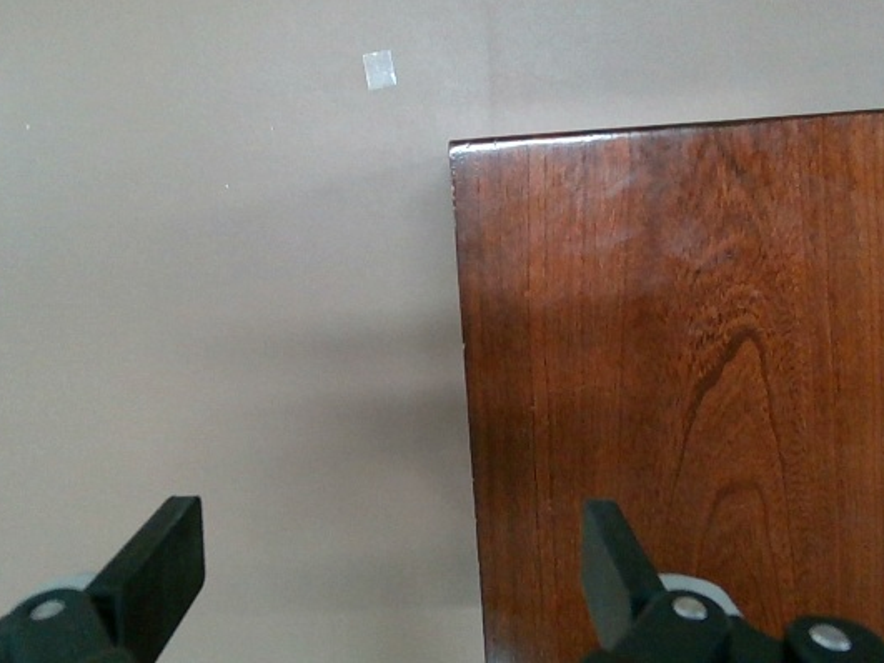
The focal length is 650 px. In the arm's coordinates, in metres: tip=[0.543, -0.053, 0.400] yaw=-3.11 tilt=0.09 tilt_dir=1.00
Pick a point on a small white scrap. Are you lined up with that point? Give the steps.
Small white scrap: at (380, 70)
Where the gripper would land: (447, 265)
Offset right in the picture ≈ -0.053 m
Offset up in the picture ≈ 0.167 m
Picture right, in the arm's axes = (cos(yaw), sin(yaw)) = (cos(-3.11), sin(-3.11)) = (-1.000, -0.032)
Picture up, in the arm's axes = (-sin(yaw), cos(yaw)) = (0.032, -1.000)
Move = offset right · picture right + offset up · picture up = -0.053 · (-1.000, -0.032) + 0.167 · (0.032, -1.000) = (0.058, -0.165) m
Goal = tip + move = (0.543, -0.053) + (0.058, -0.165) = (0.601, -0.218) m
Distance to move = √(0.058² + (-0.165)²) = 0.175 m
Lined up (within 0.02 m)? 0.175 ≥ 0.02, so no
